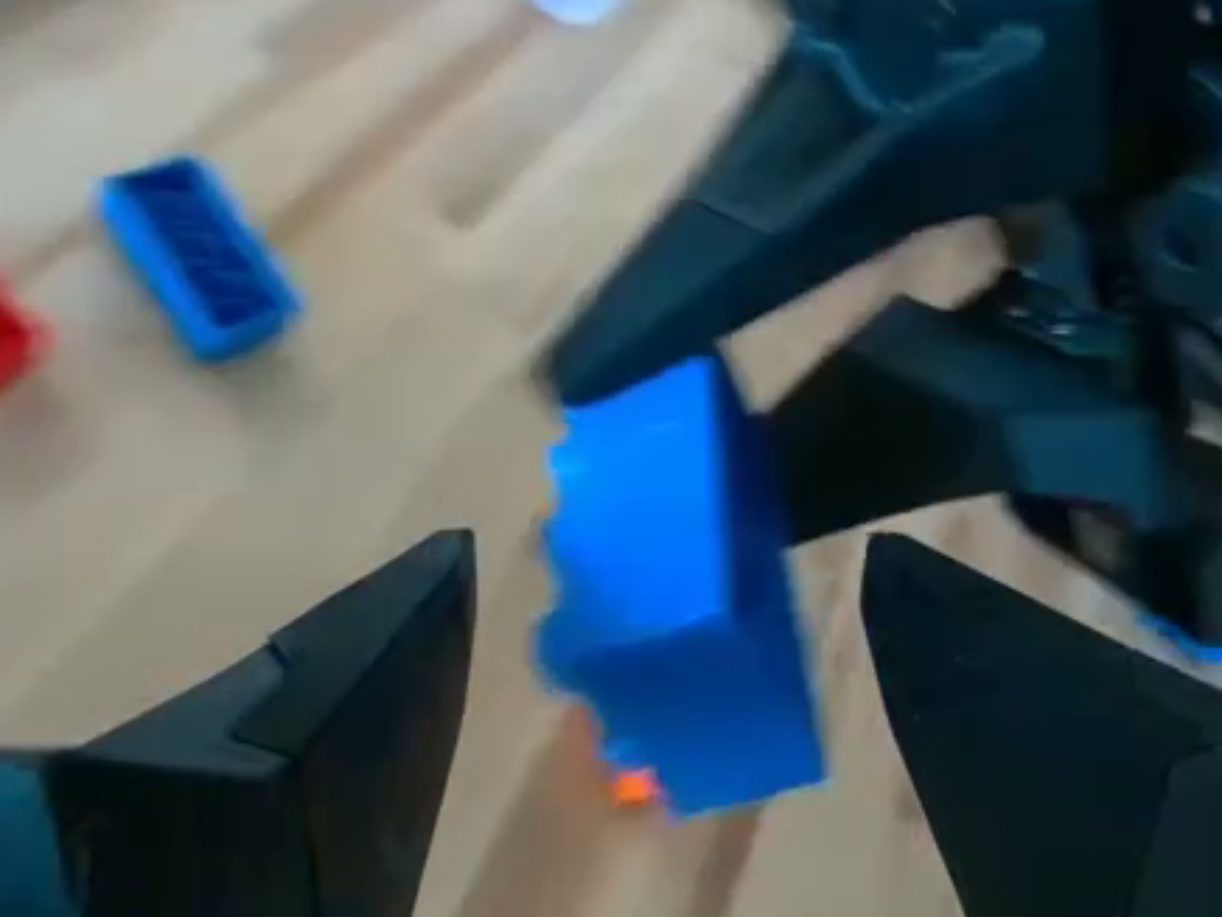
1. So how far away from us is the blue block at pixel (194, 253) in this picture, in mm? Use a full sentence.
The blue block at pixel (194, 253) appears at a camera distance of 296 millimetres.
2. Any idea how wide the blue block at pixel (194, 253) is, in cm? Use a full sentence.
A grasp on the blue block at pixel (194, 253) requires a jaw opening of about 3.7 centimetres.
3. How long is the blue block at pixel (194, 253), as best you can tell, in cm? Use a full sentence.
In real life, the blue block at pixel (194, 253) is about 6.7 centimetres long.
